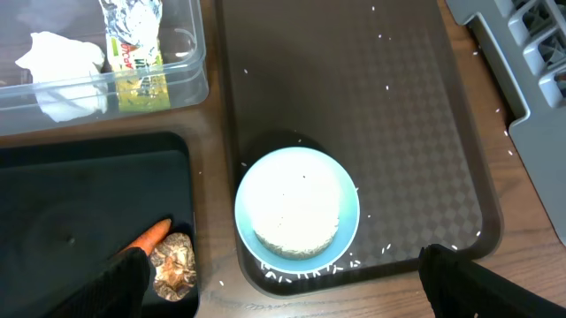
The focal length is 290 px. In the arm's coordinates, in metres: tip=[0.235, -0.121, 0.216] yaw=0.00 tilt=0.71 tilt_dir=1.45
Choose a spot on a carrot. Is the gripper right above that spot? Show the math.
Carrot: at (156, 232)
Spot straight below the gripper: (261, 240)
Offset right in the picture ≈ -0.104 m
Offset up in the picture ≈ 0.007 m
Picture right, in the arm's axes = (cos(yaw), sin(yaw)) = (cos(0.00), sin(0.00)) = (1.000, 0.000)
Picture up, in the arm's axes = (-sin(yaw), cos(yaw)) = (0.000, 1.000)
Move = offset right · picture right + offset up · picture up = -0.104 · (1.000, 0.000) + 0.007 · (0.000, 1.000) = (-0.104, 0.007) m
Goal = tip + move = (0.235, -0.121) + (-0.104, 0.007) = (0.131, -0.114) m
Length of the move = √((-0.104)² + 0.007²) = 0.104 m
Lined up (within 0.02 m)? 0.104 ≥ 0.02, so no
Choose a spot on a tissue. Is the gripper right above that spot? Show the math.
Tissue: at (62, 58)
Spot straight below the gripper: (261, 240)
Offset right in the picture ≈ -0.227 m
Offset up in the picture ≈ 0.191 m
Picture right, in the arm's axes = (cos(yaw), sin(yaw)) = (cos(0.00), sin(0.00)) = (1.000, 0.000)
Picture up, in the arm's axes = (-sin(yaw), cos(yaw)) = (0.000, 1.000)
Move = offset right · picture right + offset up · picture up = -0.227 · (1.000, 0.000) + 0.191 · (0.000, 1.000) = (-0.227, 0.191) m
Goal = tip + move = (0.235, -0.121) + (-0.227, 0.191) = (0.008, 0.070) m
Length of the move = √((-0.227)² + 0.191²) = 0.297 m
Lined up (within 0.02 m)? 0.297 ≥ 0.02, so no
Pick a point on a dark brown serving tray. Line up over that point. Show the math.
Dark brown serving tray: at (340, 79)
Spot straight below the gripper: (261, 240)
Offset right in the picture ≈ 0.093 m
Offset up in the picture ≈ 0.195 m
Picture right, in the arm's axes = (cos(yaw), sin(yaw)) = (cos(0.00), sin(0.00)) = (1.000, 0.000)
Picture up, in the arm's axes = (-sin(yaw), cos(yaw)) = (0.000, 1.000)
Move = offset right · picture right + offset up · picture up = 0.093 · (1.000, 0.000) + 0.195 · (0.000, 1.000) = (0.093, 0.195) m
Goal = tip + move = (0.235, -0.121) + (0.093, 0.195) = (0.328, 0.074) m
Length of the move = √(0.093² + 0.195²) = 0.216 m
Lined up before the move (within 0.02 m)? 0.216 ≥ 0.02, so no
